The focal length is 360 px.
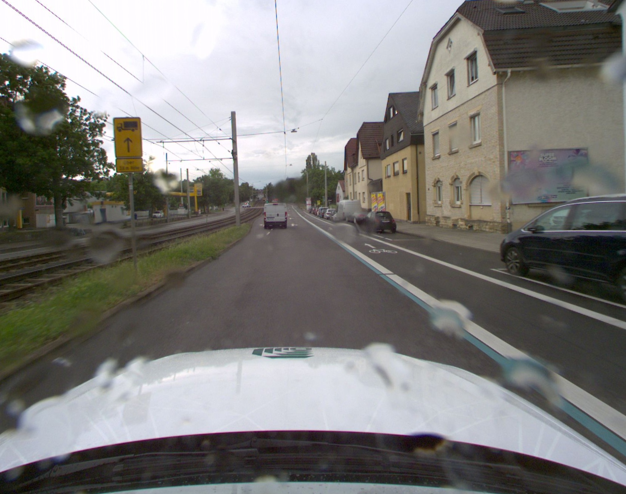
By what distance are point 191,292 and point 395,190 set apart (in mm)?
32381

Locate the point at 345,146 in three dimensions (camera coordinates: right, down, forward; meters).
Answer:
(5.54, -17.81, 64.44)

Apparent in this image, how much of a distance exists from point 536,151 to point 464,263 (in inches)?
434

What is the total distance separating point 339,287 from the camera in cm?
750

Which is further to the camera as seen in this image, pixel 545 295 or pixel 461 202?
pixel 461 202

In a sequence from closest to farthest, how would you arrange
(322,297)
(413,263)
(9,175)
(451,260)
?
(322,297) → (413,263) → (451,260) → (9,175)

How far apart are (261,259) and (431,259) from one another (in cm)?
514

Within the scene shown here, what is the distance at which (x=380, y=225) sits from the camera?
82.2 feet

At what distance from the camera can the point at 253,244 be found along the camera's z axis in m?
16.6

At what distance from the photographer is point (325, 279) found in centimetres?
827

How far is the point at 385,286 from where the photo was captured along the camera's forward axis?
24.8 ft

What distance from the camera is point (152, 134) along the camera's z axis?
781 cm

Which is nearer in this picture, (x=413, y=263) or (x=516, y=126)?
(x=413, y=263)

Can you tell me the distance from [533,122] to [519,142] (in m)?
1.16

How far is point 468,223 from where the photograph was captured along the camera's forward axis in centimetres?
2193

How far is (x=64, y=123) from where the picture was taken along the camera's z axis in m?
7.05

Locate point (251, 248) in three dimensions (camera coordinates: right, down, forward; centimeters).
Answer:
(-261, 5, 1505)

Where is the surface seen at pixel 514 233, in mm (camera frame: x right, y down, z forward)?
(4524, -337, 8828)

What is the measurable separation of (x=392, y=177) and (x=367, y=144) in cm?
1479

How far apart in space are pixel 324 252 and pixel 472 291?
7.03 metres

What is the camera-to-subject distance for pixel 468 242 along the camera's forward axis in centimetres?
1673

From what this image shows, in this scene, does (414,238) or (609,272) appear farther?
(414,238)

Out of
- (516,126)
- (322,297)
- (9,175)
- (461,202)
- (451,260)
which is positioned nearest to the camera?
(322,297)
